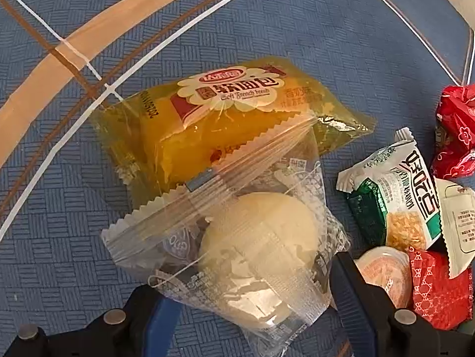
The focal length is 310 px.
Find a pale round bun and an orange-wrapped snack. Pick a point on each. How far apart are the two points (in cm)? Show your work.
Pale round bun: pixel (261, 236), depth ≈ 10.0 cm
Orange-wrapped snack: pixel (168, 131), depth ≈ 9.5 cm
Difference in the image plane ≈ 4.6 cm
Depth difference = 10.0 − 9.5 = 0.5 cm
Total distance = √(difference in the image plane² + depth difference²) = √(4.6² + 0.5²) = 4.6 cm
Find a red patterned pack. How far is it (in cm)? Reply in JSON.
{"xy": [465, 111], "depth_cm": 16.6}
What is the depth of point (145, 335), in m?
0.069
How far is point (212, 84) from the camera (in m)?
0.106
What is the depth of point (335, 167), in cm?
17.2
